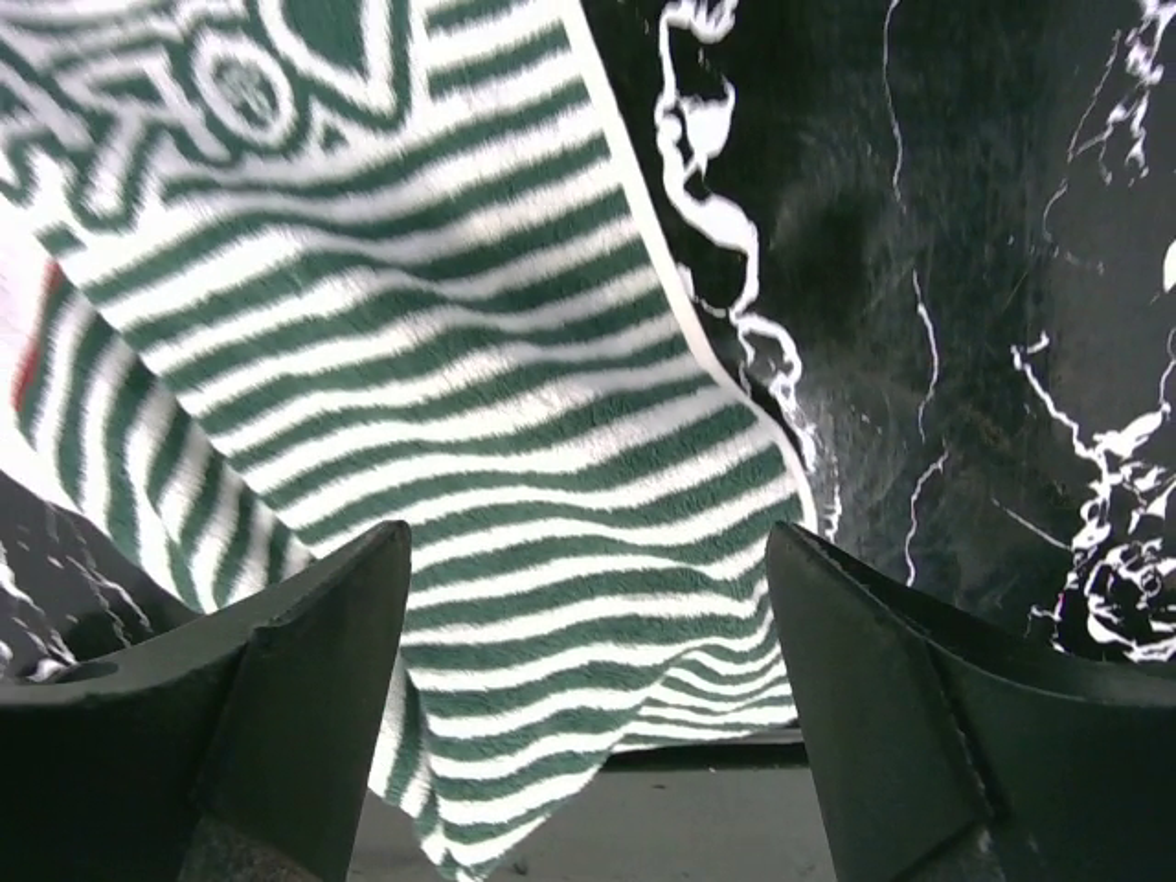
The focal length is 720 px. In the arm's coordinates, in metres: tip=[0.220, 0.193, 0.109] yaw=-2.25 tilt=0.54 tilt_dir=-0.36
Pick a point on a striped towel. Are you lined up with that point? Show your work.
Striped towel: pixel (350, 230)
Going straight down, the gripper lands at: (638, 419)
Offset right in the image ≈ -0.084 m
Offset up in the image ≈ 0.057 m
Image right, in the arm's axes = (cos(yaw), sin(yaw)) = (cos(-2.25), sin(-2.25)) = (-0.628, -0.778)
Image up, in the arm's axes = (-sin(yaw), cos(yaw)) = (0.778, -0.628)
Move = offset right × image right + offset up × image up = -0.084 × (-0.628, -0.778) + 0.057 × (0.778, -0.628) = (0.097, 0.030) m
Goal = tip + move = (0.220, 0.193) + (0.097, 0.030) = (0.317, 0.223) m
Distance to move = √(0.097² + 0.030²) = 0.102 m
Lined up (within 0.02 m)? 0.102 ≥ 0.02, so no
